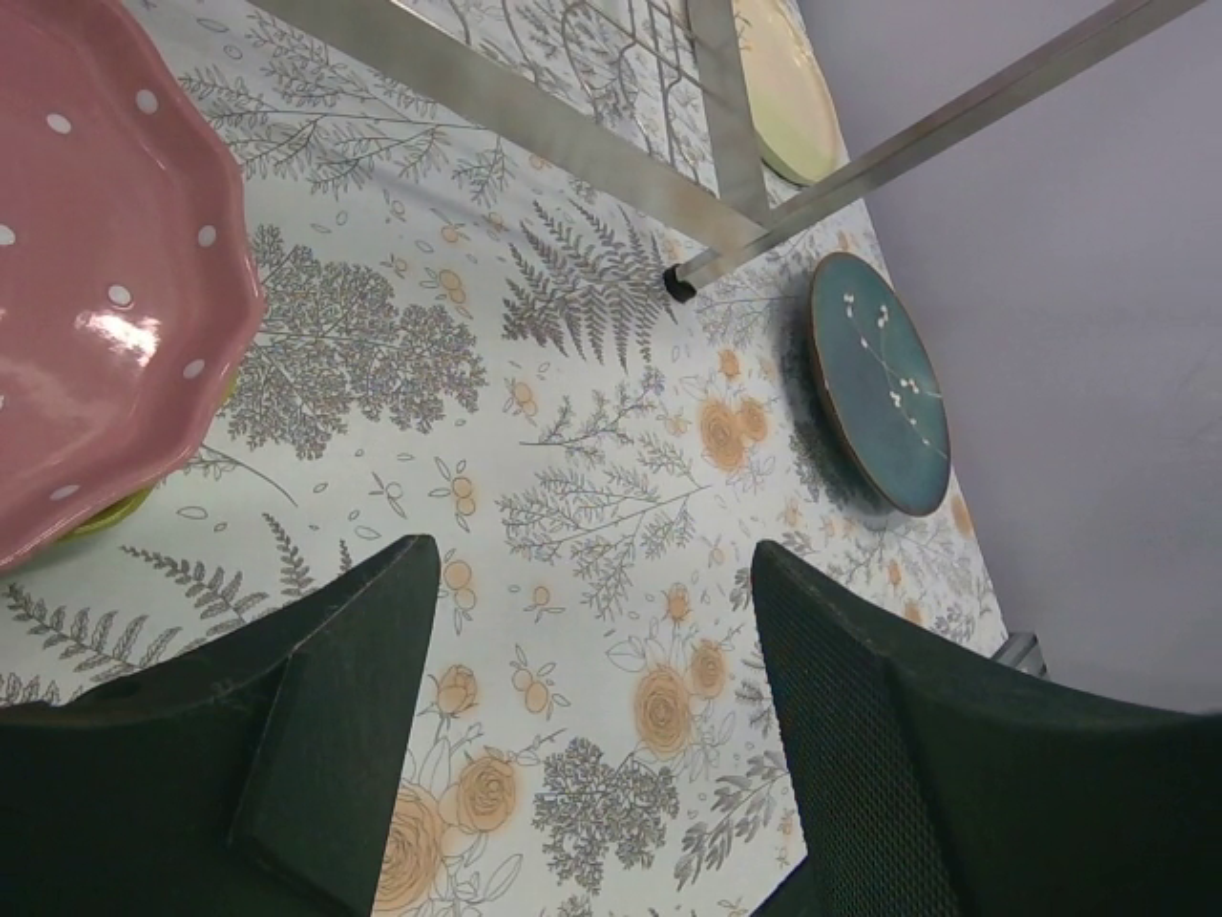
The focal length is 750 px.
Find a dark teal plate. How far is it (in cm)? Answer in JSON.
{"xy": [875, 381], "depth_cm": 60.4}
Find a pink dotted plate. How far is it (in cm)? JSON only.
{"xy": [128, 287], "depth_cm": 21.2}
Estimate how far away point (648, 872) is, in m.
0.324
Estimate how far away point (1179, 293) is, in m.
0.617
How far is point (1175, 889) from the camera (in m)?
0.044
